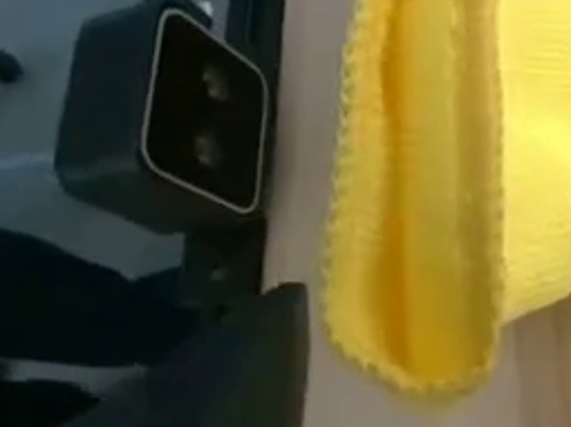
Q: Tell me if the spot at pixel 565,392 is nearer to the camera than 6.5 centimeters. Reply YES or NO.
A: NO.
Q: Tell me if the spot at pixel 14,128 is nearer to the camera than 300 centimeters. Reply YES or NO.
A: YES.
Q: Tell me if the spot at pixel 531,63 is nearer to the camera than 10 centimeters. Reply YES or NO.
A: NO.
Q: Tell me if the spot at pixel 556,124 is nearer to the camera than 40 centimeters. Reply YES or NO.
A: YES.
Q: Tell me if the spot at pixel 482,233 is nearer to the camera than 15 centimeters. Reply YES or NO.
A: YES.
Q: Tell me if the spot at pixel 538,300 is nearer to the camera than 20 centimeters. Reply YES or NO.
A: YES.
